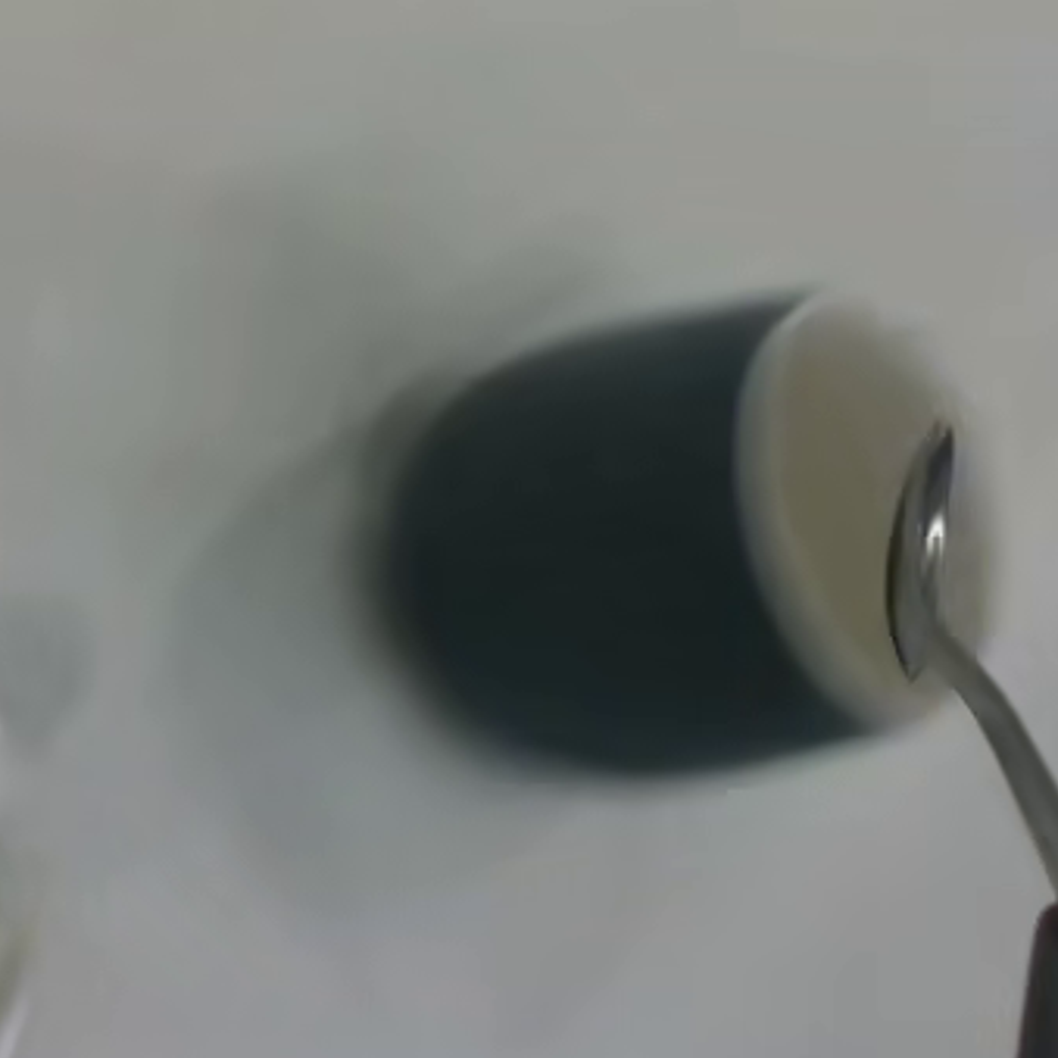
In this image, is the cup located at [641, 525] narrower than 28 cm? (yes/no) yes
